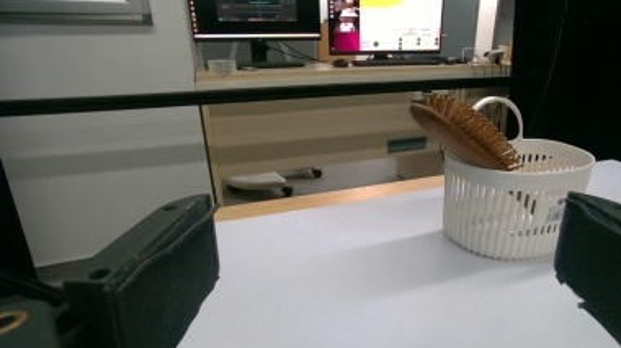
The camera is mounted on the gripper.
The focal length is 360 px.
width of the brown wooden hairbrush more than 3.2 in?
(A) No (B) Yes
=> A
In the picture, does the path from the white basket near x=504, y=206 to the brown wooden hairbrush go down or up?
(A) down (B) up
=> B
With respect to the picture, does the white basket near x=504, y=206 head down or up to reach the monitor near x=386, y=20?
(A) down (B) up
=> B
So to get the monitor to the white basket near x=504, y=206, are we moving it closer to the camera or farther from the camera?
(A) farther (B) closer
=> B
